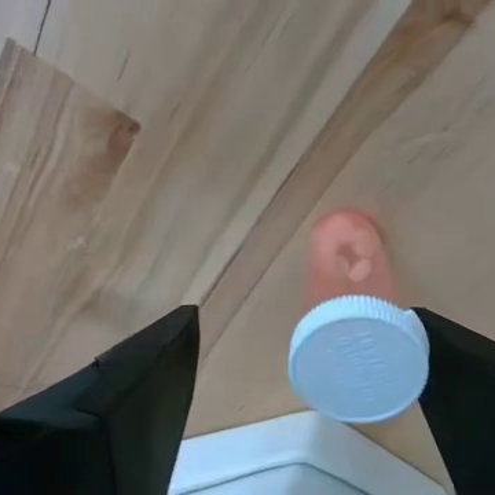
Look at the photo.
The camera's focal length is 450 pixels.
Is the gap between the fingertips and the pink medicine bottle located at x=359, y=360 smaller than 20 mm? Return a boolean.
false
